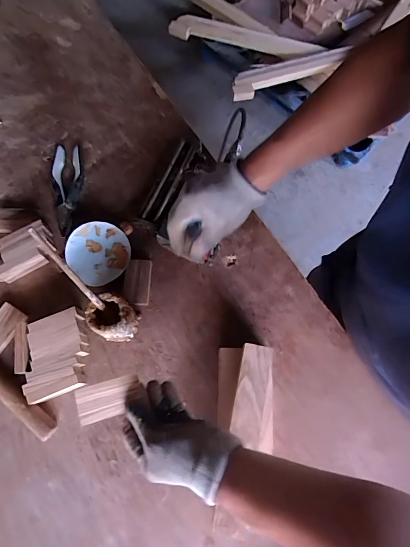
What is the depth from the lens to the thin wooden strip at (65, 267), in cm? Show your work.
Edge pixels: (28, 228), (104, 309)
True size across the line of sight ≈ 15.4 cm
Size in the image = sqrt((104 - 28)^2 + (309 - 228)^2) = 111 px
Focal length ≈ 360 px
Distance = focal length * true size / size in the image = 360 * 15.4 / 111 = 49.9 cm
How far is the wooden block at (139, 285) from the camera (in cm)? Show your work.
Edge pixels: (139, 259), (135, 306)
True size across the line of sight ≈ 8.4 cm
Size in the image = sqrt((139 - 135)^2 + (306 - 259)^2) = 47 px
Distance = focal length * true size / size in the image = 360 * 8.4 / 47 = 64.3 cm
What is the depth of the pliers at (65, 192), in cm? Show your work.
Edge pixels: (57, 145), (68, 235)
True size across the line of sight ≈ 17.9 cm
Size in the image = sqrt((68 - 57)^2 + (235 - 145)^2) = 91 px
Distance = focal length * true size / size in the image = 360 * 17.9 / 91 = 70.8 cm
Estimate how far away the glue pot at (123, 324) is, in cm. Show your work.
Edge pixels: (89, 303), (136, 333)
True size across the line of sight ≈ 9.2 cm
Size in the image = sqrt((136 - 89)^2 + (333 - 303)^2) = 56 px
Distance = focal length * true size / size in the image = 360 * 9.2 / 56 = 59.1 cm
